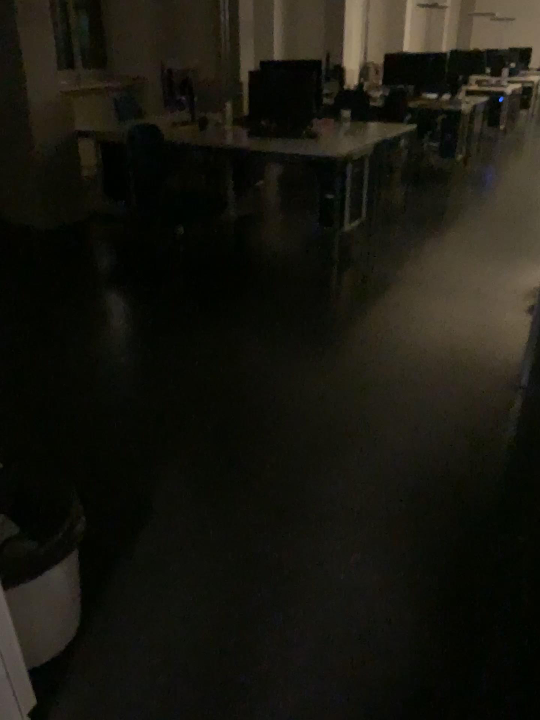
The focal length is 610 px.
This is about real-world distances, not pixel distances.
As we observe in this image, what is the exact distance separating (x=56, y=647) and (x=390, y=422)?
1441mm

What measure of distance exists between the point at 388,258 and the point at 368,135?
3.38 ft

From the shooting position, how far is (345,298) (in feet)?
11.7

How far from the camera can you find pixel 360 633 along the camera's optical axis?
5.11 ft

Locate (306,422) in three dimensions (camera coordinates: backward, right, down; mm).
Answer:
(-2426, 151, 279)

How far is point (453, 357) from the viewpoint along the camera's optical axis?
2900 millimetres

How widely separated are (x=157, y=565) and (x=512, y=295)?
2704 millimetres

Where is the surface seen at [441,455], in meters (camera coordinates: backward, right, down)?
(-2.21, 0.63, 0.38)

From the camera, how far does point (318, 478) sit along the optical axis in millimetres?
2113

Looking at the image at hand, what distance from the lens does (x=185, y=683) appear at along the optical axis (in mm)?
1440

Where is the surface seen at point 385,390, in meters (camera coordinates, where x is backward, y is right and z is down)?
(-2.63, 0.51, 0.17)

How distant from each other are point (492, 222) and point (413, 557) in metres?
3.75

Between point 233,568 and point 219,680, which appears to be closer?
point 219,680

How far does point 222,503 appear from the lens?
6.56 ft

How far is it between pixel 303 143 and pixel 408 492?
2993mm

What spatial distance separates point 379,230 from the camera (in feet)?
15.4

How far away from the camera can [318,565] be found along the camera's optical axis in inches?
69.3

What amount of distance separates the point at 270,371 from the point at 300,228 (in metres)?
2.31

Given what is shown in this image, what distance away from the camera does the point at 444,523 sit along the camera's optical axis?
1907 millimetres
